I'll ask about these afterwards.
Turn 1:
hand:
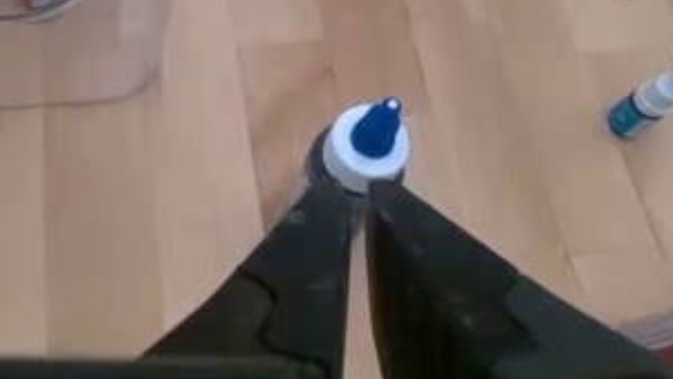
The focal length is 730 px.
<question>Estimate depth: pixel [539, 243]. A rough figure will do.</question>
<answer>approx. 339 mm</answer>
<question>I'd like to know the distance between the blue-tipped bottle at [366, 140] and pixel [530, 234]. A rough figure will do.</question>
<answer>approx. 133 mm</answer>
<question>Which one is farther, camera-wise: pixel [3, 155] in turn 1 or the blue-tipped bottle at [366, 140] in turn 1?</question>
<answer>pixel [3, 155] in turn 1</answer>
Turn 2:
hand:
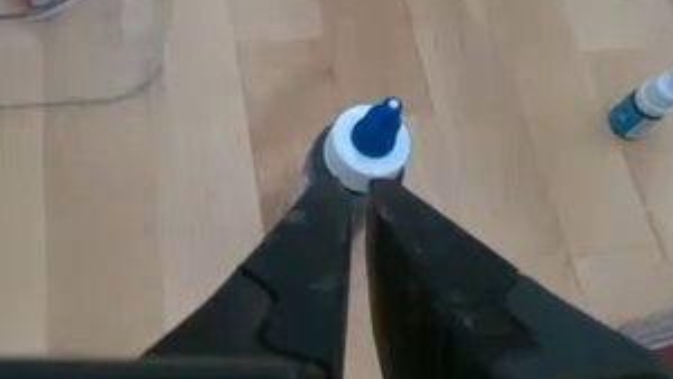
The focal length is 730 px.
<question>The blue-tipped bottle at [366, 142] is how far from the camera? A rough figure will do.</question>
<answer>approx. 239 mm</answer>
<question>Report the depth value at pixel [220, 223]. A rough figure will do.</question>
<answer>approx. 311 mm</answer>
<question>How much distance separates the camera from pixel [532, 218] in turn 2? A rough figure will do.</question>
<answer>approx. 343 mm</answer>
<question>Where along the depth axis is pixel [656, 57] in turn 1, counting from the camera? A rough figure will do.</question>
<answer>approx. 400 mm</answer>
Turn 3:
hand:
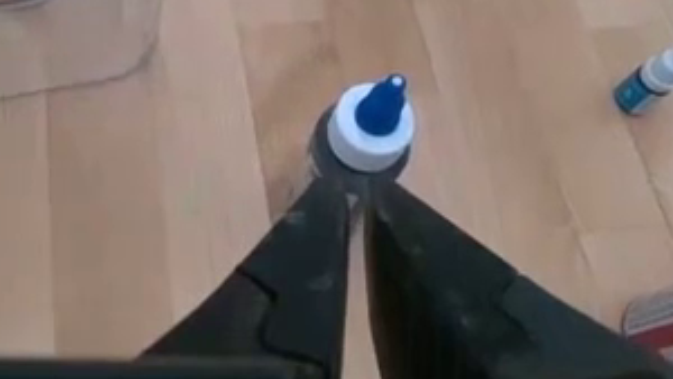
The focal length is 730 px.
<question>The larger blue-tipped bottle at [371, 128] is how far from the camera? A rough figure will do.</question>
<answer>approx. 237 mm</answer>
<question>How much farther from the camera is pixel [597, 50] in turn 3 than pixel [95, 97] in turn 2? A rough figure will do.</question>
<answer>60 mm</answer>
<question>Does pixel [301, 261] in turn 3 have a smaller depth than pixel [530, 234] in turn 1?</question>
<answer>yes</answer>
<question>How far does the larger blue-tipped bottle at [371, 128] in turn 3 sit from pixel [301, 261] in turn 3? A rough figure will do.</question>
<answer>approx. 161 mm</answer>
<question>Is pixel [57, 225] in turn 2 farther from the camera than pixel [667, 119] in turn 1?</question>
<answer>no</answer>
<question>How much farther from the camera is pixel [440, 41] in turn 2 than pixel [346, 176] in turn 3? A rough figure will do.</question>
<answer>125 mm</answer>
